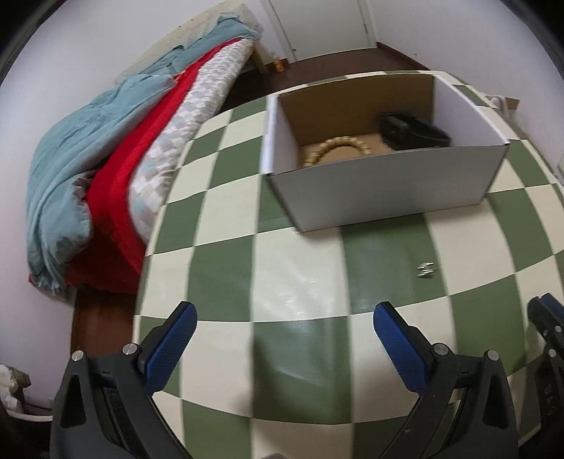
Which is the closer of the two, point <406, 164> or the red blanket at <116, 184>? Use a full sentence. Point <406, 164> and the red blanket at <116, 184> differ in depth, and the closer of them is point <406, 164>.
Point <288, 307> from the red blanket at <116, 184>, distance? Use a full sentence. The distance from point <288, 307> to the red blanket at <116, 184> is 38.9 cm.
Point <133, 201> or point <200, 261>, which one's closer? Use a full sentence. Looking at point <200, 261> and point <133, 201>, the camera sits closer to point <200, 261>.
what is distance between point <133, 201> and point <406, 164>
Use a full sentence. Between point <133, 201> and point <406, 164>, the distance is 40.3 cm.
Where along the depth axis is point <441, 294>, counting from the camera? Use a full sentence. The camera sees point <441, 294> at a depth of 12.2 cm.
